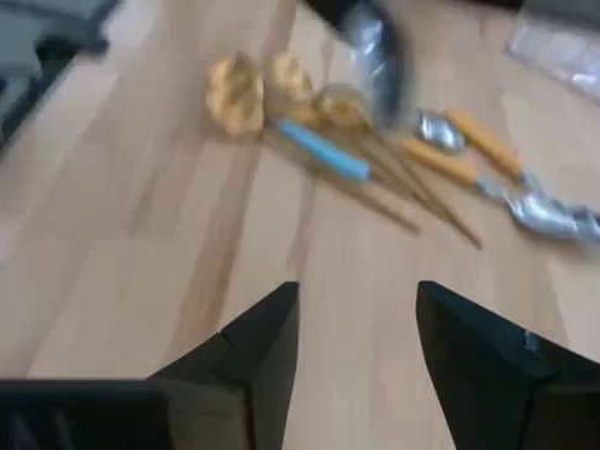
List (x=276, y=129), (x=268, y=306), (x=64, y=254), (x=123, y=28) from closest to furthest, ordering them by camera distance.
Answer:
(x=268, y=306)
(x=64, y=254)
(x=276, y=129)
(x=123, y=28)

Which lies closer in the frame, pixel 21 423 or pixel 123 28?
pixel 21 423

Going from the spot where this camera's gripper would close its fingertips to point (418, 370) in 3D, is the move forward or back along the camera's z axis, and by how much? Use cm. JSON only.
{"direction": "forward", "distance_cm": 13.3}

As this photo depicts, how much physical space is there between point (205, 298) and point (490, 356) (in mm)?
209

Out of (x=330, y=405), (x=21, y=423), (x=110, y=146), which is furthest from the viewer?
(x=110, y=146)

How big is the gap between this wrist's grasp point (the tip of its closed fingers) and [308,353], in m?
0.145

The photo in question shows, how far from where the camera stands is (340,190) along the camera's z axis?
1.048ft

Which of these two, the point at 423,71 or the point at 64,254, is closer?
the point at 64,254

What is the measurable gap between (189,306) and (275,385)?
187 mm

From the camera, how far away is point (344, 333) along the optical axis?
0.251 metres

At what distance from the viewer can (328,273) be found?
0.275 meters

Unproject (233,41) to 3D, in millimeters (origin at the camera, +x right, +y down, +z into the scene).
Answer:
(-69, -191, 425)

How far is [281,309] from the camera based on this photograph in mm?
86

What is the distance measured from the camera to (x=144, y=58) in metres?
0.390

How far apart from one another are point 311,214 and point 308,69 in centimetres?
18.6

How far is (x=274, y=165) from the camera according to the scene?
1.075 feet

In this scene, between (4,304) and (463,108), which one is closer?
(4,304)

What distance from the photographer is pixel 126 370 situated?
22.4cm

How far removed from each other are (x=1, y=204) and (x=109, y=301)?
109 mm

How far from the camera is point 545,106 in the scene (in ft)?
1.394

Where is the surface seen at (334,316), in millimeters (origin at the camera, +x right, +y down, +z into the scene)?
(22, 59, 257)

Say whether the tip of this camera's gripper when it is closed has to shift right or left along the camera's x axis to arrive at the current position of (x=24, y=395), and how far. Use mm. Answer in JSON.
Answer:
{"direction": "left", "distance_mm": 40}

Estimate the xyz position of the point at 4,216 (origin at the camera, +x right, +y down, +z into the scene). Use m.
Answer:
(-0.194, -0.005, 0.273)

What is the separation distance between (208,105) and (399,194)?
6.74 inches

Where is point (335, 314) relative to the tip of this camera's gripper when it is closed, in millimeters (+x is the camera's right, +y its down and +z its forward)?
(7, 38, 149)

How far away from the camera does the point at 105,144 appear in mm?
320

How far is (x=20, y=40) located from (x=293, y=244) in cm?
32.6
